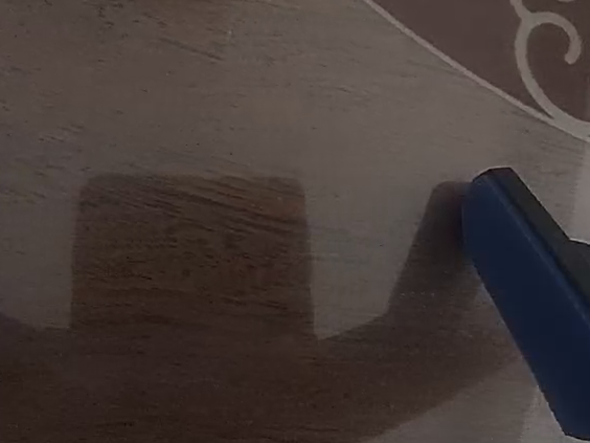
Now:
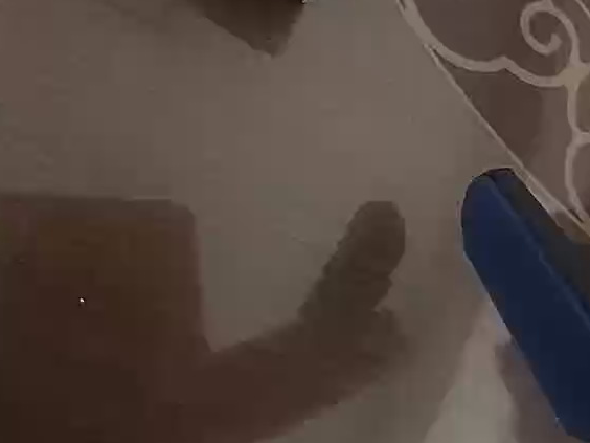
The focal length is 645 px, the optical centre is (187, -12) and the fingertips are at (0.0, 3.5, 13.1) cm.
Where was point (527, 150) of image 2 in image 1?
[462, 47]
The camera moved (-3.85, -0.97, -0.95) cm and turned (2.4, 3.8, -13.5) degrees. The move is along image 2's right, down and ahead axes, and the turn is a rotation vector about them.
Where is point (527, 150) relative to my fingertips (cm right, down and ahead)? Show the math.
In image 1: (462, 47)
Lens distortion: too large to triangulate
Estimated depth ≈ 13.6 cm
Right of the camera ≈ 8.2 cm
Down from the camera ≈ 3.9 cm
Offset = (right, down, depth) − fingertips = (8.2, 3.9, 13.6) − (0.0, 3.5, 13.1) = (8.2, 0.4, 0.5) cm
Would closing now pinch that exact spot? no
